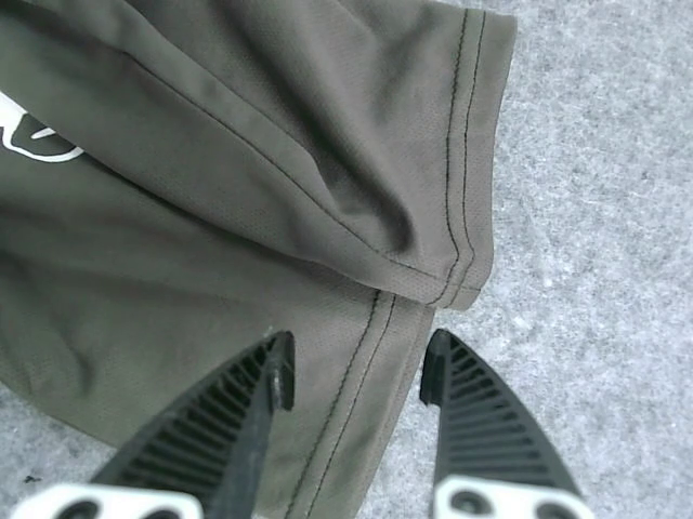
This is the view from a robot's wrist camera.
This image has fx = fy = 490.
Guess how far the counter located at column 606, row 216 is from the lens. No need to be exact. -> 0.18 m
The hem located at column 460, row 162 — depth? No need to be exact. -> 0.18 m
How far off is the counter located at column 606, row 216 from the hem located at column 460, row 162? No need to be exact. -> 0.06 m
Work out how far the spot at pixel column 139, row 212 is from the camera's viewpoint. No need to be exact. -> 0.17 m
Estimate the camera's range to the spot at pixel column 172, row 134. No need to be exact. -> 0.17 m
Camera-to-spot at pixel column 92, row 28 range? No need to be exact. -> 0.17 m
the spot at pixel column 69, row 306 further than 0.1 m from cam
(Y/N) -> Y
